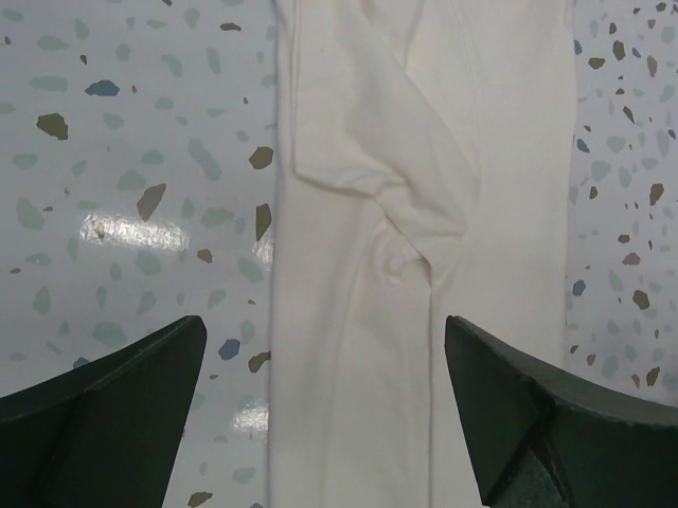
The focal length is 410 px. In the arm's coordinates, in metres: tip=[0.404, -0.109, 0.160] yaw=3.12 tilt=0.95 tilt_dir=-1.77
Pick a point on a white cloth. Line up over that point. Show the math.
White cloth: pixel (427, 111)
Where the gripper would land: (280, 309)
Error right in the picture: about 0.112 m
Error up in the picture: about 0.155 m
Picture right, in the arm's axes = (cos(yaw), sin(yaw)) = (cos(3.12), sin(3.12)) = (-1.000, 0.022)
Picture up, in the arm's axes = (-sin(yaw), cos(yaw)) = (-0.022, -1.000)
Move = error right * picture right + error up * picture up = 0.112 * (-1.000, 0.022) + 0.155 * (-0.022, -1.000) = (-0.115, -0.153) m
Target = tip + move = (0.404, -0.109) + (-0.115, -0.153) = (0.289, -0.262) m
Length of the move = sqrt((-0.115)^2 + (-0.153)^2) = 0.191 m
Lined up before moving (within 0.02 m)? 0.191 >= 0.02, so no
